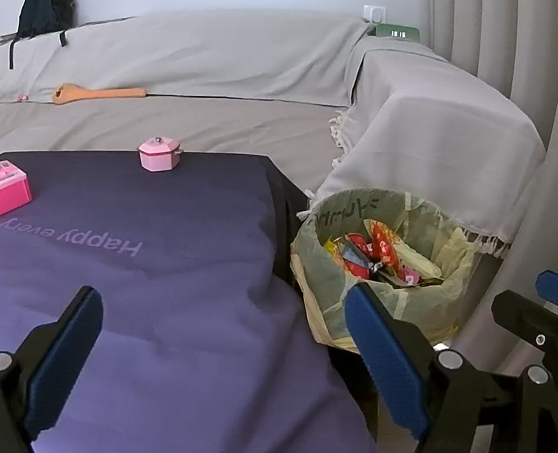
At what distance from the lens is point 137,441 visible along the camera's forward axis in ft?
0.605

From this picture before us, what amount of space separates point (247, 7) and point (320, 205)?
1053mm

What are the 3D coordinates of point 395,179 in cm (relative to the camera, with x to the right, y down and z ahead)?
(18.2, -7.0, 51.8)

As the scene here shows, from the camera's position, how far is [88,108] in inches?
35.72

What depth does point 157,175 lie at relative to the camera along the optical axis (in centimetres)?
51.5

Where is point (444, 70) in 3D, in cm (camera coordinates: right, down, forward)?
(35.8, -31.0, 61.7)

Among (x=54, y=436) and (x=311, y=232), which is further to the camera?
(x=311, y=232)

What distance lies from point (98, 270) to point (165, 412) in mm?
176

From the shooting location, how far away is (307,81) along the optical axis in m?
1.020

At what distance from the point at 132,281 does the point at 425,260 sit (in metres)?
0.355

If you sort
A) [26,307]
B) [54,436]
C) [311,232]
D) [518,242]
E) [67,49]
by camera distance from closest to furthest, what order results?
[54,436] < [26,307] < [311,232] < [518,242] < [67,49]

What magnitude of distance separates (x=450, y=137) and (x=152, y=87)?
0.974 m

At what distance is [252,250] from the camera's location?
1.202 feet

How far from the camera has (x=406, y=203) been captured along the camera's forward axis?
0.493 meters

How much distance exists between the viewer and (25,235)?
350 mm

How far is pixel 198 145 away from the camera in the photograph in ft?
2.308

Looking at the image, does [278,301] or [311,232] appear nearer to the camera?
[278,301]

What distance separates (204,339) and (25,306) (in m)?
0.175

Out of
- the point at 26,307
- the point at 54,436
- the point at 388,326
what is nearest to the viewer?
the point at 388,326

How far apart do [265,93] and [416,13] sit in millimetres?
687

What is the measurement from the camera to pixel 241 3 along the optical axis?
112.2 centimetres

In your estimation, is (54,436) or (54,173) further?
(54,173)

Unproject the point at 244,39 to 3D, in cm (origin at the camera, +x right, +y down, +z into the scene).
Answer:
(-9.4, -59.0, 98.8)
